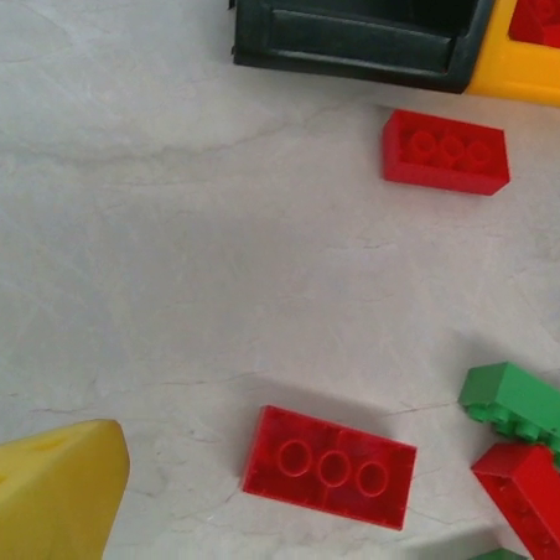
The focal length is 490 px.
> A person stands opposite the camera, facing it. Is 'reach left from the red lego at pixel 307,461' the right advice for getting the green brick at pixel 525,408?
yes
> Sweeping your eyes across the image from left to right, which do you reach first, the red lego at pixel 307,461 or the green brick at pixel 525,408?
the red lego
